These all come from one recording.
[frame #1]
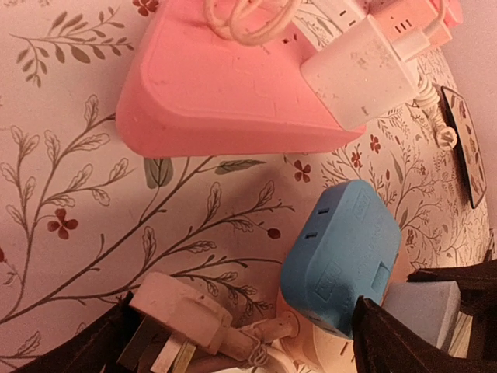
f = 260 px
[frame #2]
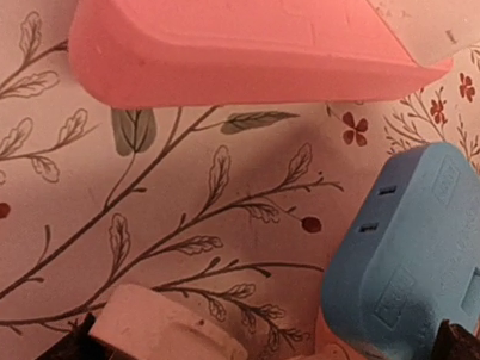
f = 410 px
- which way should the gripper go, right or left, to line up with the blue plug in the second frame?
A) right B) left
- A
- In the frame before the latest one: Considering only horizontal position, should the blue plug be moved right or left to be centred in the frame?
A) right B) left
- B
